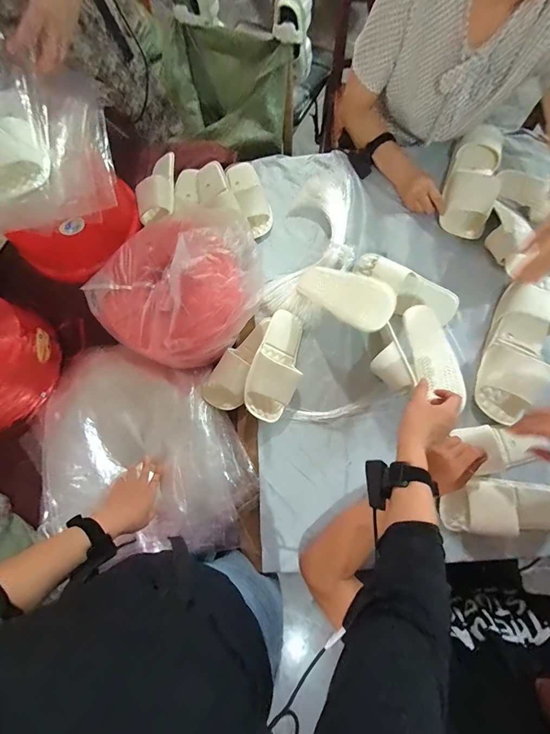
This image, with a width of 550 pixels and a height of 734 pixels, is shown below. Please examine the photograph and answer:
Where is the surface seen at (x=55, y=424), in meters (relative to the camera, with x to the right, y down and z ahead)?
(-0.448, 0.117, 0.635)

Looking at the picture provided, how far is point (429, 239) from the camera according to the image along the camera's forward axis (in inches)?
28.47

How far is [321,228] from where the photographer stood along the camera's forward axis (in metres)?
0.741

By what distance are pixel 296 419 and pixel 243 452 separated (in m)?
0.130

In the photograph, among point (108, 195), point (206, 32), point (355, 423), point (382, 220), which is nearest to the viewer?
point (108, 195)

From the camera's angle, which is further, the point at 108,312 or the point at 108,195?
the point at 108,312

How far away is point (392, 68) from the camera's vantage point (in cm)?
65.4

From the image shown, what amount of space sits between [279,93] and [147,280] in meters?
0.773

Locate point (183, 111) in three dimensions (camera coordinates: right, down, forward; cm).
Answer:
(-30.5, -85.0, 103.5)

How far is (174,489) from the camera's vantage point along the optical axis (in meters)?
0.601

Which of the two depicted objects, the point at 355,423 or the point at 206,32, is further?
the point at 206,32

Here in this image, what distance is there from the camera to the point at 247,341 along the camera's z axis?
2.248ft

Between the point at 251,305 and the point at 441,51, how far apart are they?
621mm

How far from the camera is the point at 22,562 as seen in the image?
378 mm

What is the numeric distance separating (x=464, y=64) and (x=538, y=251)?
42.0cm

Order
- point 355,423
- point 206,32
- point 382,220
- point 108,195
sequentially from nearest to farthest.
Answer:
1. point 108,195
2. point 355,423
3. point 382,220
4. point 206,32

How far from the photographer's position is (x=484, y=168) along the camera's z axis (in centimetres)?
73.5

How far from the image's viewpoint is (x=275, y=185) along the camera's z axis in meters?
0.776

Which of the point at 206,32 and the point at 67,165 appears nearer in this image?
the point at 67,165

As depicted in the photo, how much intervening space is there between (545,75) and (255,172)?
0.603 meters

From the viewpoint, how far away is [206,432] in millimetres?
629

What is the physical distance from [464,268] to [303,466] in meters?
0.572

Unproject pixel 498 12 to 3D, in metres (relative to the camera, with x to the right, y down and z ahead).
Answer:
(0.410, -0.651, 0.573)
